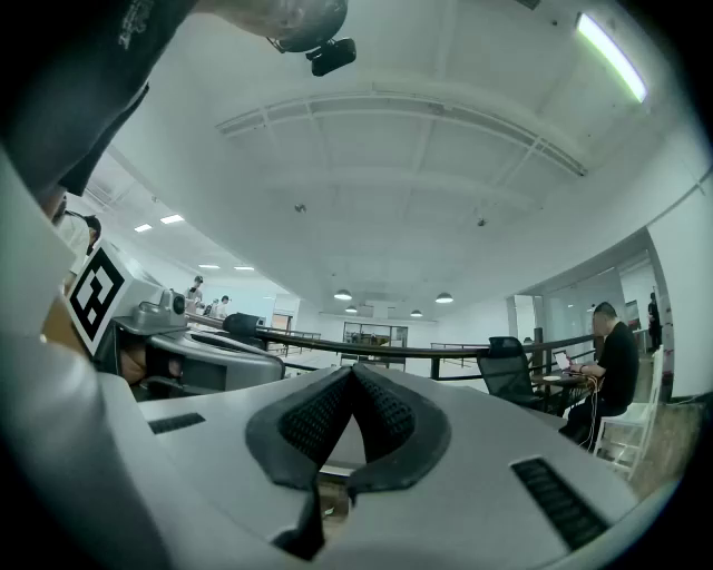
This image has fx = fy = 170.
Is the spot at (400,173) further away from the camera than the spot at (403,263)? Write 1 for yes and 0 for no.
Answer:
0
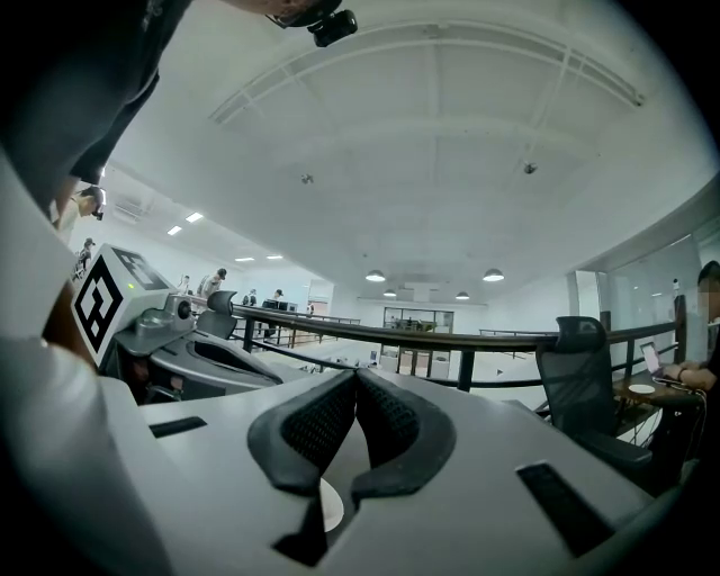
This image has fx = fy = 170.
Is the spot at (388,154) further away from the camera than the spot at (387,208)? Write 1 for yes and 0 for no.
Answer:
0
